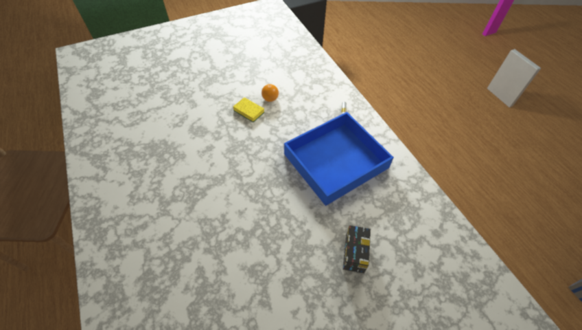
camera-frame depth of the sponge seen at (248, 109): 1.36m
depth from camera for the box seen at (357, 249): 0.97m
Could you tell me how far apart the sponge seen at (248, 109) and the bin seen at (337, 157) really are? 0.41m
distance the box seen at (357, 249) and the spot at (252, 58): 1.05m
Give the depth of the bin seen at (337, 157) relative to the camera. 1.25m
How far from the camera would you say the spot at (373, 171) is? 1.16m
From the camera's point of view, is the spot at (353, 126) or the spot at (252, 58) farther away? The spot at (252, 58)
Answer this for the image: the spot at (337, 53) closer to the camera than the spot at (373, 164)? No
